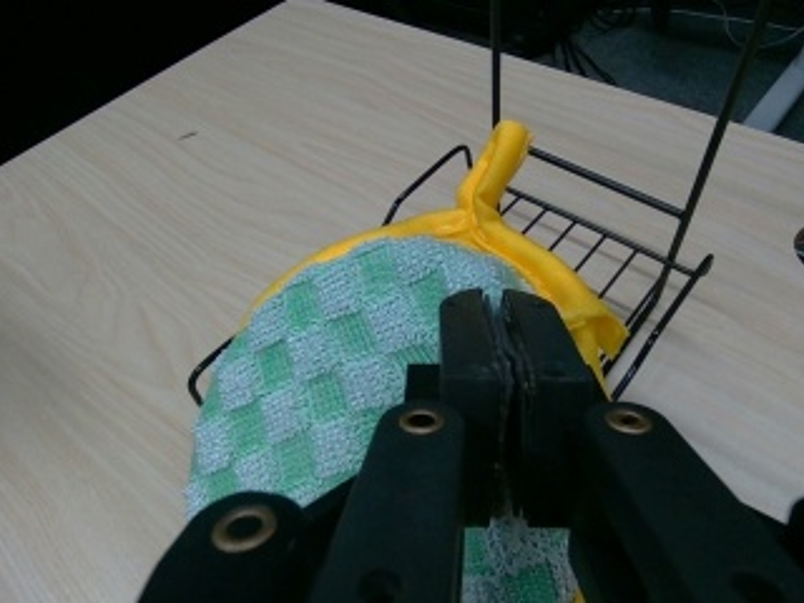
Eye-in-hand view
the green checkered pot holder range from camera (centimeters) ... 14.1
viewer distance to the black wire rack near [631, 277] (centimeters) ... 30.5
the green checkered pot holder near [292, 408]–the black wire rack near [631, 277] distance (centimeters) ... 22.2
